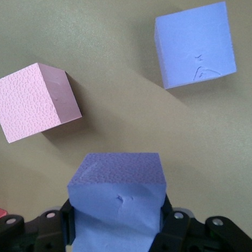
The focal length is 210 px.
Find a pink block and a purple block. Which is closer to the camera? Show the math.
Pink block: pixel (31, 101), depth ≈ 19.7 cm
Purple block: pixel (116, 201), depth ≈ 12.8 cm
Depths: 12.8 < 19.7
Closer to the camera: purple block
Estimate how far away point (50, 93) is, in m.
0.199
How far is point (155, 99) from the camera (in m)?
0.248
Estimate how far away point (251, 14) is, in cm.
22.7
